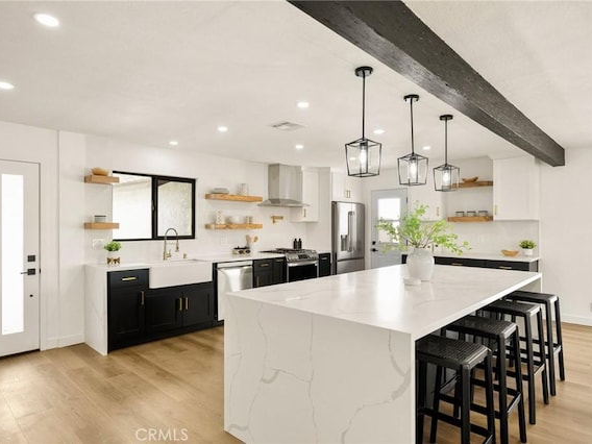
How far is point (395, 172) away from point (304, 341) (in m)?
5.66

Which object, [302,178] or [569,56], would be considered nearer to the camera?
[569,56]

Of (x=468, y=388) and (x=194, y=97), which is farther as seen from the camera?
(x=194, y=97)

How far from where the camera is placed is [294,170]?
22.2ft

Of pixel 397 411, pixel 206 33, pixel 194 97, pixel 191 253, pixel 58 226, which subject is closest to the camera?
pixel 397 411

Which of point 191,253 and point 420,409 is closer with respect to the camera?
point 420,409

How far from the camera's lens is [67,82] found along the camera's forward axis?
2.87 m

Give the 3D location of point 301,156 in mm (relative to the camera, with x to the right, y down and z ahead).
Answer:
(88, -1005, 5914)

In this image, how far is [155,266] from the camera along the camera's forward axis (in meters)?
4.52

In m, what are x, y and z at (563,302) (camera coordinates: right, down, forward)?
(3.74, 1.13, 5.37)

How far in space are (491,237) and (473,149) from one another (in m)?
1.55

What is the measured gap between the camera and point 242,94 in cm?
311

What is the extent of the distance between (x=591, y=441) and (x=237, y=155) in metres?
4.98

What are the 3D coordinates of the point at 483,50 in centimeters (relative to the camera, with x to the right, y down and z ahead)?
(114, -104, 233)

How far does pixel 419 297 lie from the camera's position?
247 cm

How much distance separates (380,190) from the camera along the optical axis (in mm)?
7496

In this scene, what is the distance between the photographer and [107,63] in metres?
2.53

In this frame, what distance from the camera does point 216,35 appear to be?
216cm

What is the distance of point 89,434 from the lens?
2.53 metres

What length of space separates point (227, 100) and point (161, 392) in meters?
2.49

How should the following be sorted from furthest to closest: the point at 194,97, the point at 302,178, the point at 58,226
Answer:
the point at 302,178
the point at 58,226
the point at 194,97

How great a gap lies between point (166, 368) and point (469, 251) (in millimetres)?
4855

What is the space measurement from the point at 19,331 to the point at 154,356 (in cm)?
150
